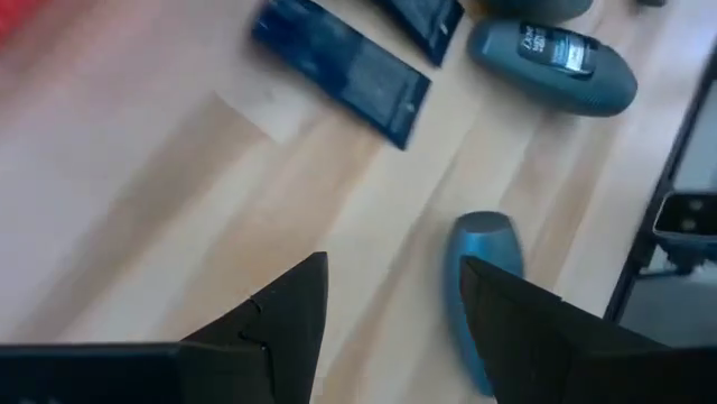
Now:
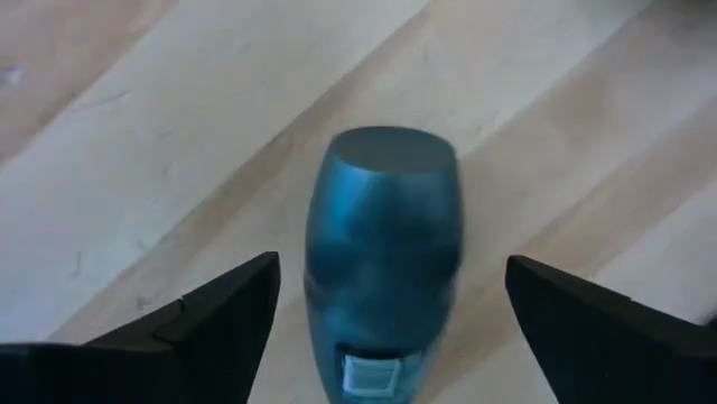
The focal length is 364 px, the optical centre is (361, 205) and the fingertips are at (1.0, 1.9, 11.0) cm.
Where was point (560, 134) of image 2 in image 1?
[525, 193]
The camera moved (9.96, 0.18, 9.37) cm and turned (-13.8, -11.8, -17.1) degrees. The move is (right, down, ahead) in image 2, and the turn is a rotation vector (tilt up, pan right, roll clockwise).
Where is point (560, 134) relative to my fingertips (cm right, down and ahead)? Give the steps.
Match in image 1: (525, 193)
Lens distortion: small
With the camera's turn undone = (525, 193) rotated by (13.8, 11.8, 17.1) degrees = (640, 166)
Disparity in x = 640 - 560 = 80 px
Pixels from centre = 640 - 361 = 279 px
Depth = (focal length * move right - pixels from centre * move ahead) / disparity = (364 * 9.96 - 279 * 9.37) / 80 = (3625.44 - 2614.23) / 80 = 1011.21 / 80 = 12.6 cm
Right of the camera = (x - centre x) * depth / focal length = (560 - 361) * 12.6 / 364 = 6.9 cm
Down from the camera = (y - centre y) * depth / focal length = (134 - 205) * 12.6 / 364 = -2.5 cm
From the fingertips = (right, down, depth) - fingertips = (6.9, -2.5, 12.6) - (1.0, 1.9, 11.0) = (5.9, -4.4, 1.6) cm
Between the fingers? no
